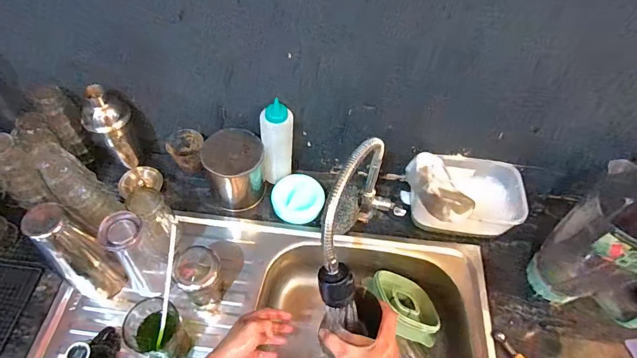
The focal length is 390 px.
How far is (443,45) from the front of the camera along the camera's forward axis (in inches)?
23.72

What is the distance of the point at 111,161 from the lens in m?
0.822

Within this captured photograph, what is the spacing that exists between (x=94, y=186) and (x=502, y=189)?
739 millimetres

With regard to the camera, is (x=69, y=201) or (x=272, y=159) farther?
(x=272, y=159)

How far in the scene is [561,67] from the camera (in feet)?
2.013

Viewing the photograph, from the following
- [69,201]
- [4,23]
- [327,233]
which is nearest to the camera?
[327,233]

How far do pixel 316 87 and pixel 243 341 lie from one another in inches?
16.76

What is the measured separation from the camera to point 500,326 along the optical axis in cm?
68.0

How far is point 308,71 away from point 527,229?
1.775ft

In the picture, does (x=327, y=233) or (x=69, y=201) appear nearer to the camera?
(x=327, y=233)

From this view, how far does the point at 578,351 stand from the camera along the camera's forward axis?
66.2 centimetres

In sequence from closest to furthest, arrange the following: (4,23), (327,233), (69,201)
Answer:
(327,233)
(69,201)
(4,23)

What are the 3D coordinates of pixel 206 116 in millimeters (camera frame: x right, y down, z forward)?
(-222, -123, 763)

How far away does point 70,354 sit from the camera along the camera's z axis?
0.536 metres

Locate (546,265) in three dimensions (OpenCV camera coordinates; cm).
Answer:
(40.4, 15.4, 70.2)

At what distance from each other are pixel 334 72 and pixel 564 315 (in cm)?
58.3

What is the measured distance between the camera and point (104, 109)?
683 millimetres

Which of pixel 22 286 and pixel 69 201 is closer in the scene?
pixel 69 201

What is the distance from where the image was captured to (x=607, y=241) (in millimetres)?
533

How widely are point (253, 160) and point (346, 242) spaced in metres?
0.234

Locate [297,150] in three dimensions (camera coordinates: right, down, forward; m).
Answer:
(-0.044, -0.059, 0.818)

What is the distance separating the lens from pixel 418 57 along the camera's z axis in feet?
2.035

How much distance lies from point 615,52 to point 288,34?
0.475 m
